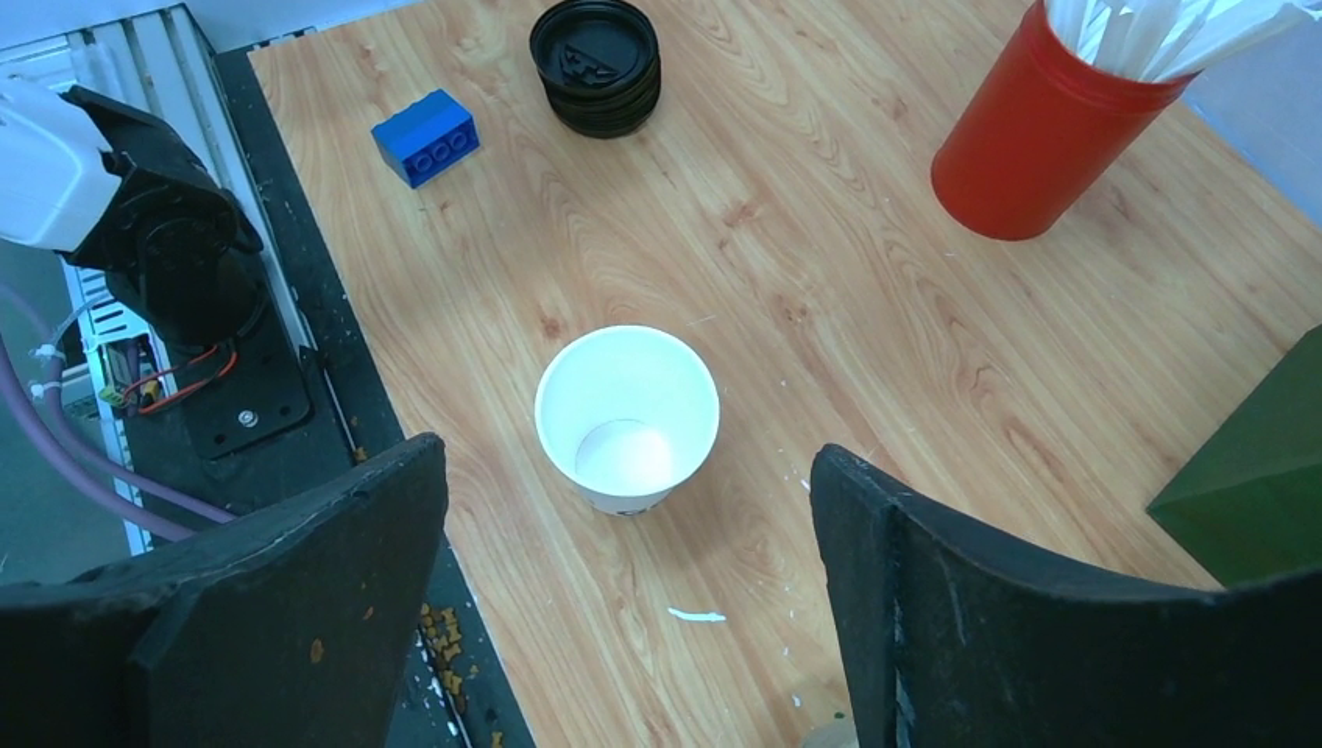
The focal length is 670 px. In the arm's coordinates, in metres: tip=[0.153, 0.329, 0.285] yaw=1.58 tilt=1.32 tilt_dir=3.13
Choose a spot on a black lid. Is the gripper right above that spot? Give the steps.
Black lid: at (594, 38)
Where the gripper would land: (618, 599)
Error right in the image ≈ -0.026 m
Error up in the image ≈ 0.396 m
Image right, in the arm's axes = (cos(yaw), sin(yaw)) = (cos(1.58), sin(1.58)) = (-0.009, 1.000)
Image up, in the arm's axes = (-sin(yaw), cos(yaw)) = (-1.000, -0.009)
Move = error right × image right + error up × image up = -0.026 × (-0.009, 1.000) + 0.396 × (-1.000, -0.009) = (-0.396, -0.030) m
Goal = tip + move = (0.153, 0.329) + (-0.396, -0.030) = (-0.243, 0.299) m
Distance to move = √((-0.396)² + (-0.030)²) = 0.397 m
Lined up (within 0.02 m)? 0.397 ≥ 0.02, so no
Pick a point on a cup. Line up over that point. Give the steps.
Cup: at (1057, 116)
Where the gripper would land: (618, 599)
Error right in the image ≈ 0.266 m
Error up in the image ≈ 0.271 m
Image right, in the arm's axes = (cos(yaw), sin(yaw)) = (cos(1.58), sin(1.58)) = (-0.009, 1.000)
Image up, in the arm's axes = (-sin(yaw), cos(yaw)) = (-1.000, -0.009)
Move = error right × image right + error up × image up = 0.266 × (-0.009, 1.000) + 0.271 × (-1.000, -0.009) = (-0.273, 0.264) m
Goal = tip + move = (0.153, 0.329) + (-0.273, 0.264) = (-0.120, 0.593) m
Distance to move = √((-0.273)² + 0.264²) = 0.380 m
Lined up before moving (within 0.02 m)? 0.380 ≥ 0.02, so no
